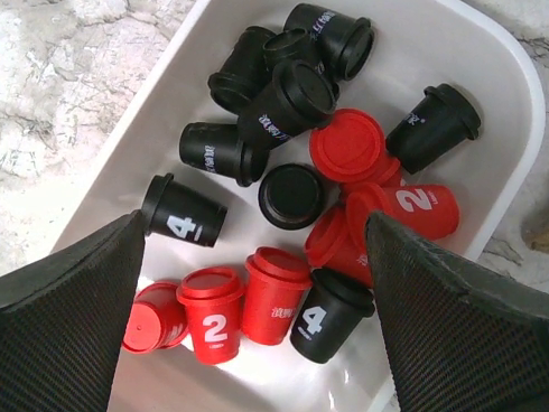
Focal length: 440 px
<question>Check whether the shallow white tray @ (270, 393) sits less than 70 mm away from the jaw tips. Format: JSON</question>
<answer>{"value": false}</answer>
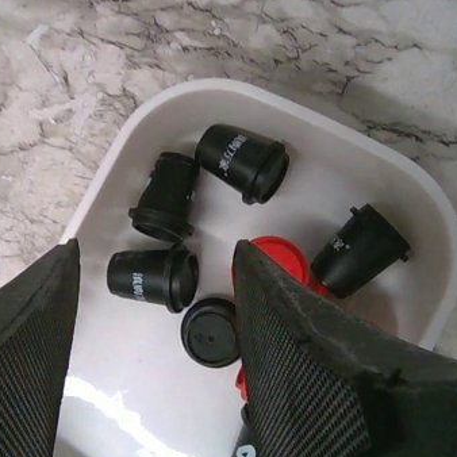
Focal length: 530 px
<question>Check whether the black pod @ (162, 277) sits less than 60 mm away from the jaw tips. Format: JSON</question>
<answer>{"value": false}</answer>
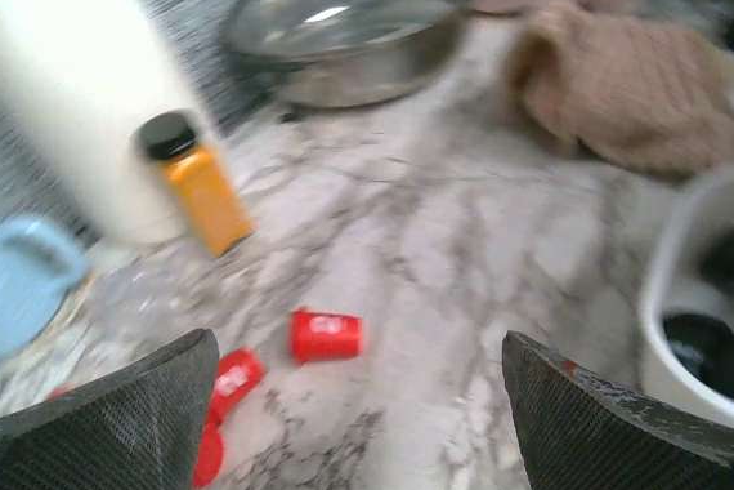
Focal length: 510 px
<question>Check whether the black coffee capsule @ (699, 337) sits less than 300 mm away from the jaw tips. Format: JSON</question>
<answer>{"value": true}</answer>
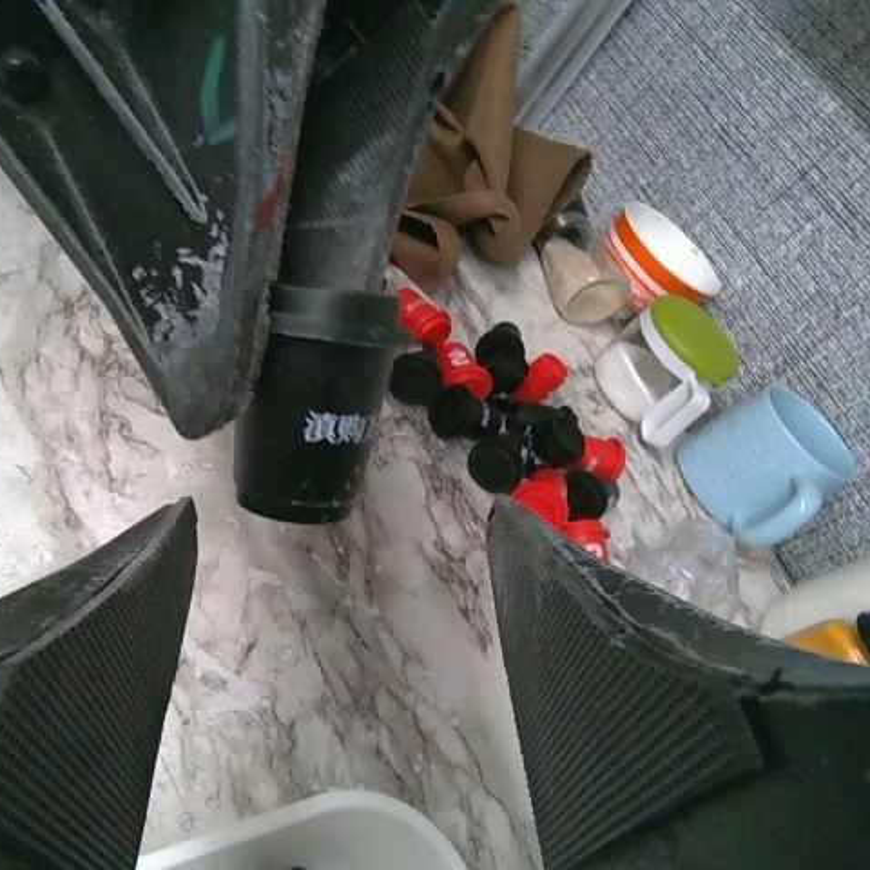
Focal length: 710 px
<question>Check whether the white basket @ (339, 829) sits less than 80 mm away from the jaw tips. Format: JSON</question>
<answer>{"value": false}</answer>
